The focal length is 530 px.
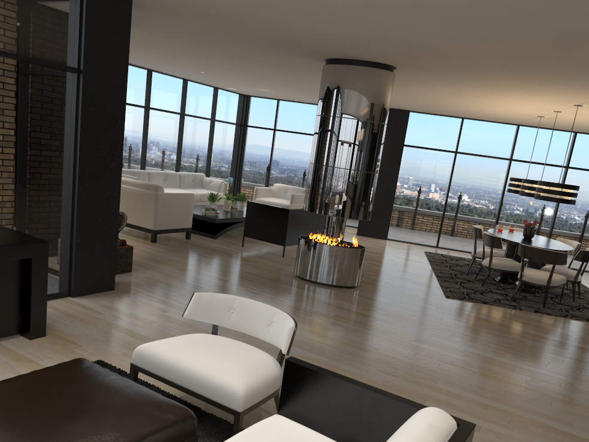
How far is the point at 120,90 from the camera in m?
5.04

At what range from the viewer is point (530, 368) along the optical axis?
4.74m

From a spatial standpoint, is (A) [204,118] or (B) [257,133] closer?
(A) [204,118]

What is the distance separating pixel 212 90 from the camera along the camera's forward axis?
1211 centimetres

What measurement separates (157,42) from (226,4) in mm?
2804

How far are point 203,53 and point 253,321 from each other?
5299mm

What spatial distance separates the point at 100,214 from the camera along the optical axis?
5061 mm

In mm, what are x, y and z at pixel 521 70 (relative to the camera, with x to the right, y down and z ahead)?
(2344, -1542, 5668)

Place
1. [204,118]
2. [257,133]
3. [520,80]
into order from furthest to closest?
1. [257,133]
2. [204,118]
3. [520,80]

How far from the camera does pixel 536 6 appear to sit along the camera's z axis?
3622mm

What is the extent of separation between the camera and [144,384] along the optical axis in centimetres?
338

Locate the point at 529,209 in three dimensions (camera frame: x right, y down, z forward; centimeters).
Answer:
(489, -22, 1114)

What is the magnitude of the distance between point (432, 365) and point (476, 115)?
7.16 m

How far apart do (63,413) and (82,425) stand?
0.12m

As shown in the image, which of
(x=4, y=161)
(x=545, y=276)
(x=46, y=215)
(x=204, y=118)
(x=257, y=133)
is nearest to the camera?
(x=4, y=161)

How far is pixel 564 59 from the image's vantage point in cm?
494

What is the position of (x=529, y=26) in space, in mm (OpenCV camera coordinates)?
(1729, -1420, 4074)

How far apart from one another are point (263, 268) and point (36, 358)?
395cm

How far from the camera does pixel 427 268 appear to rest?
8968 millimetres

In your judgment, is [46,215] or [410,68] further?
[410,68]

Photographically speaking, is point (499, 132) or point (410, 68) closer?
point (410, 68)

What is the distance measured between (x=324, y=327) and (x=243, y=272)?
2.06m

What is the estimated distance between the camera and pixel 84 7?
4623 mm
